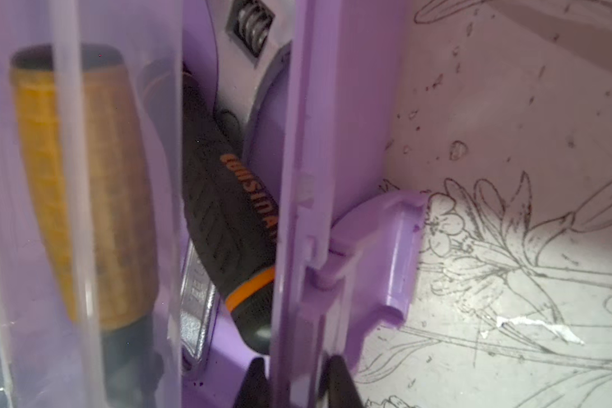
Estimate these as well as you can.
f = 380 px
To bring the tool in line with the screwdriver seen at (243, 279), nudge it left.
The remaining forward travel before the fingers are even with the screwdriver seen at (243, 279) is 38 millimeters.
